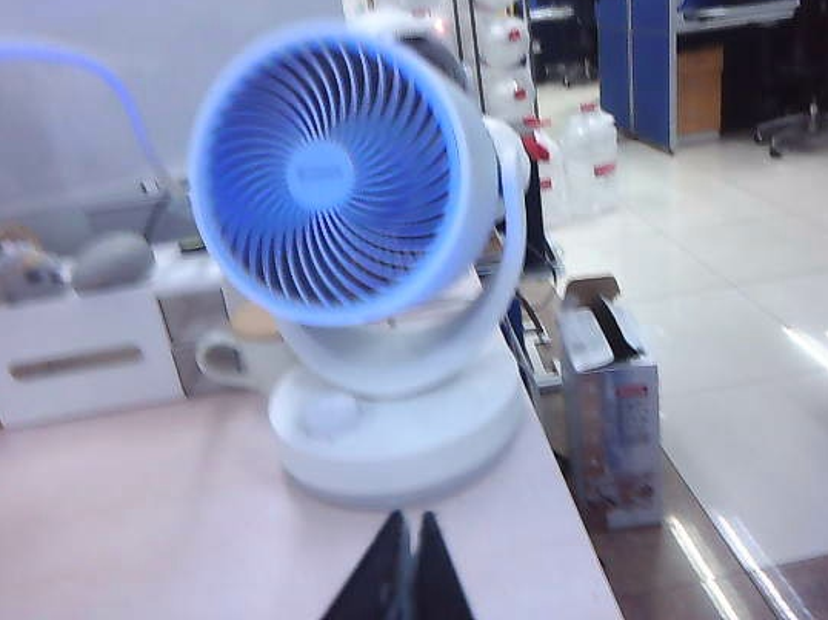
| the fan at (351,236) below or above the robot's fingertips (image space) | above |
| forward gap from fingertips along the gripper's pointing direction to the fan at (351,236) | 13 in |
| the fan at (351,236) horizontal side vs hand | left |
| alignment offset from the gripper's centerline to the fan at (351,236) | left: 3 in; down: 6 in |
